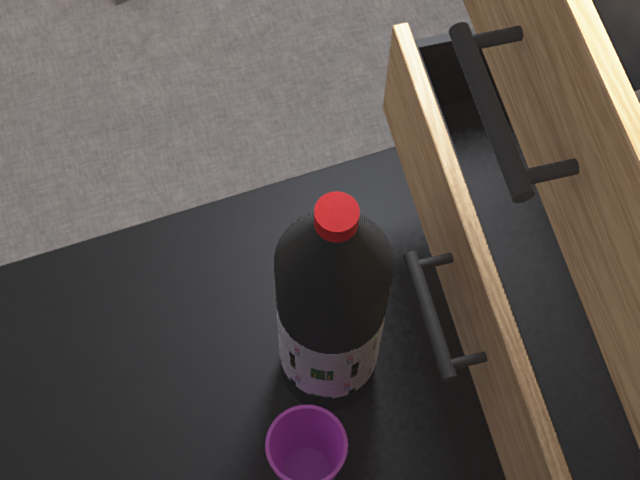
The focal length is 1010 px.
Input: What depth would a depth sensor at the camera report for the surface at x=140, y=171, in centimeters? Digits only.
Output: 201.8
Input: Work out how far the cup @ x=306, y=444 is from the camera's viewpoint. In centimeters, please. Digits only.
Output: 90.3
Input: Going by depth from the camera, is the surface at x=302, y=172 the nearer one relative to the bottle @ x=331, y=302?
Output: No
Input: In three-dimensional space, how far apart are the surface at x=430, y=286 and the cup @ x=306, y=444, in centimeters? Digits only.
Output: 19.9
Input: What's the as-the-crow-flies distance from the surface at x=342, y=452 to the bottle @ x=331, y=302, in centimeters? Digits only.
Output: 17.2
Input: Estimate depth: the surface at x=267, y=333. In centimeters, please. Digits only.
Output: 96.2
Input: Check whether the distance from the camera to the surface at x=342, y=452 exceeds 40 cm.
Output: Yes
